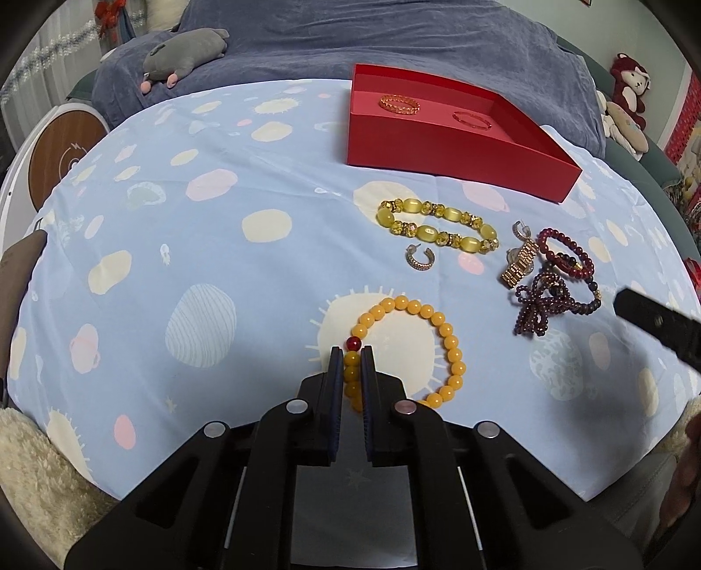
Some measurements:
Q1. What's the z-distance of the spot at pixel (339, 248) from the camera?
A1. Approximately 6.4 in.

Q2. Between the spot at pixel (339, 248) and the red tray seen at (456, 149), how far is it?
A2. About 5.2 in.

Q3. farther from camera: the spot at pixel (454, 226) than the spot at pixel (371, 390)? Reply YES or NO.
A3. YES

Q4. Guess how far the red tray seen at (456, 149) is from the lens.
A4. Its depth is about 7.5 in.

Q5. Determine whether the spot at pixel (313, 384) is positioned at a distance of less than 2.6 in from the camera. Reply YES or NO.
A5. NO

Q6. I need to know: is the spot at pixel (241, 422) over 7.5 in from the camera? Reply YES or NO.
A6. NO

